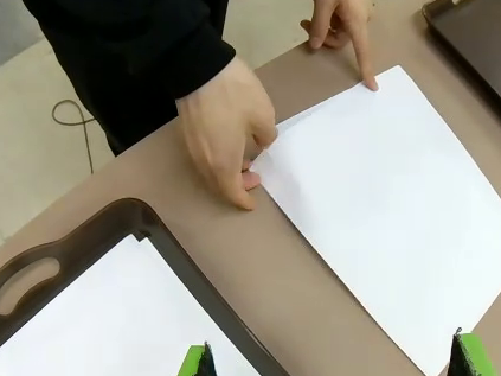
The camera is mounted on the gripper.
What does the white paper sheet @ (367, 170) measure across? The estimated width of the white paper sheet @ (367, 170) is 0.30m.
In this picture, how far from the camera is the white paper sheet @ (367, 170)? The z-distance from the camera to the white paper sheet @ (367, 170) is 0.47m.
